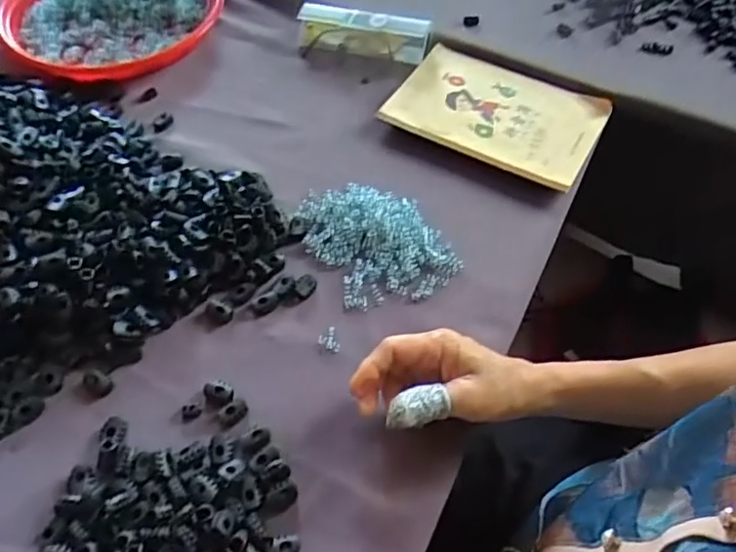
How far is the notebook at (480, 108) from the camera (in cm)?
61.1
